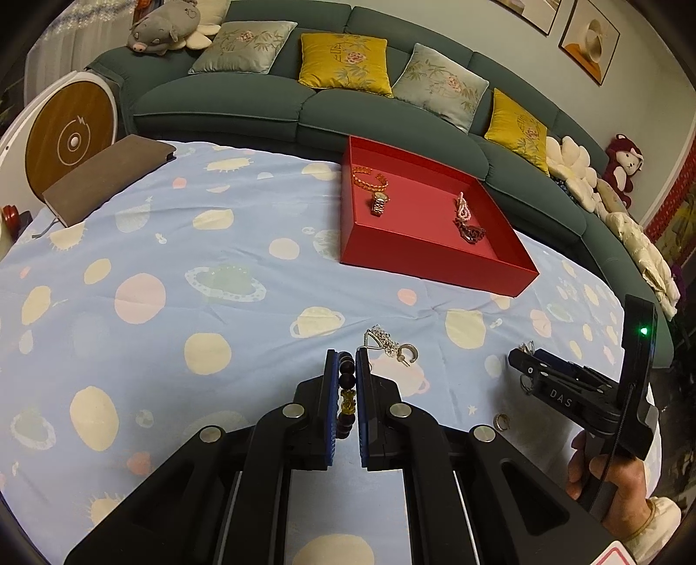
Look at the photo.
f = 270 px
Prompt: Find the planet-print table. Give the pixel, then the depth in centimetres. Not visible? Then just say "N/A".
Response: [174, 261], 20.8cm

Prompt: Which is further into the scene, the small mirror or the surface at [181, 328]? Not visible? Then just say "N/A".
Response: N/A

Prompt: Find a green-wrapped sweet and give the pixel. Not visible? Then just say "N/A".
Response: N/A

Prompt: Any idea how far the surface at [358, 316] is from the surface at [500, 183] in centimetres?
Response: about 96.0cm

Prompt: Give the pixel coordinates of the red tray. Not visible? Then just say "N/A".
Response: [435, 261]

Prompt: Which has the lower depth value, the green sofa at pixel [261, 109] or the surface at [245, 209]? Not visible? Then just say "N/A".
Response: the surface at [245, 209]

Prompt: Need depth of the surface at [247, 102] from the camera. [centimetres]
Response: about 69.2cm

